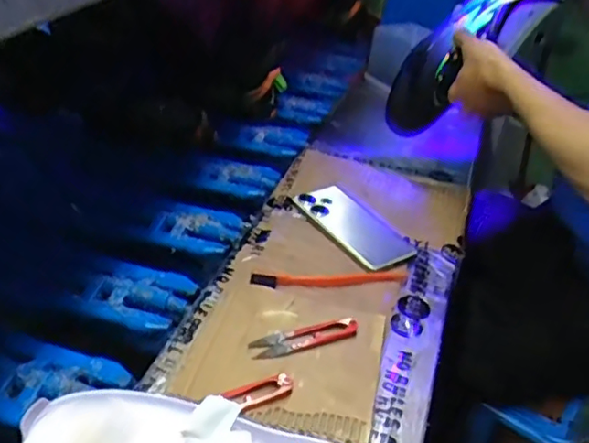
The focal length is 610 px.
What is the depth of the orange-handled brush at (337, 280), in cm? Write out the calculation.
Opposite edges: (249, 280), (405, 279)
True span across the view: about 16.6 cm
Span in pixels = sqrt((405 - 249)^2 + (280 - 279)^2) = 156 px
Distance = focal length * true span / span in pixels = 610 * 16.6 / 156 = 64.9 cm
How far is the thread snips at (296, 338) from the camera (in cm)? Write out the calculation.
Opposite edges: (249, 348), (358, 325)
True span across the view: about 10.2 cm
Span in pixels = sqrt((358 - 249)^2 + (348 - 325)^2) = 111 px
Distance = focal length * true span / span in pixels = 610 * 10.2 / 111 = 56.1 cm
